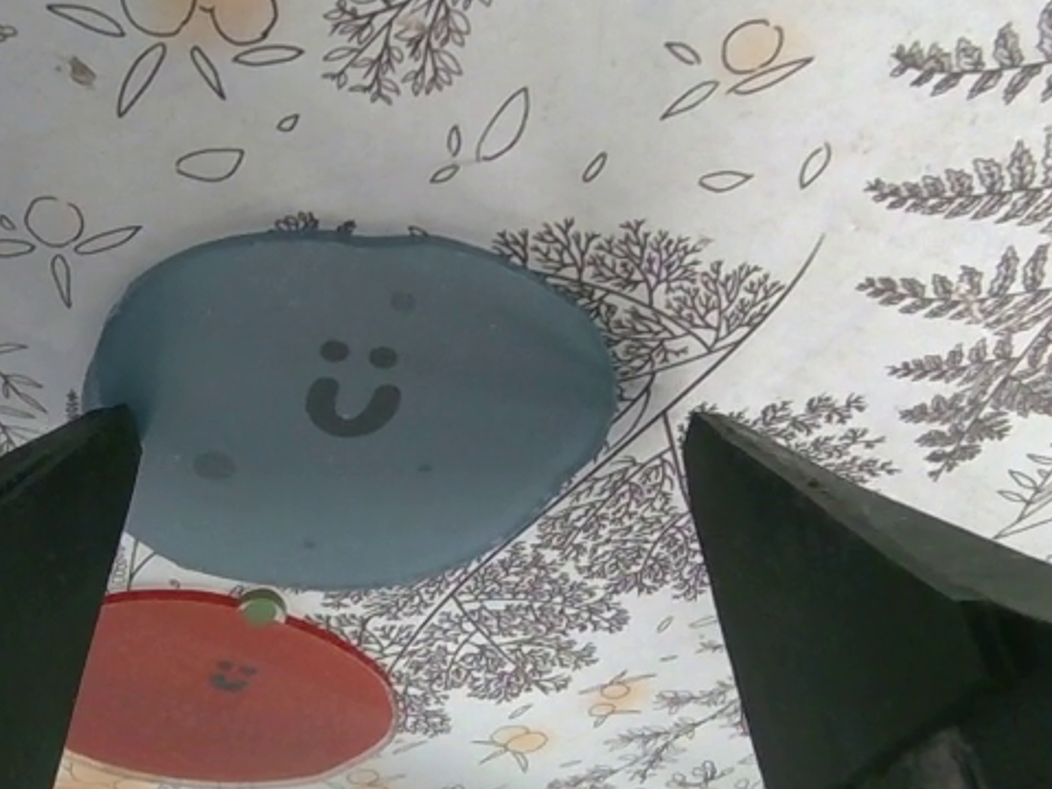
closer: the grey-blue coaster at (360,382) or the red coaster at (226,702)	The grey-blue coaster
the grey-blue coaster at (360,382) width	77mm
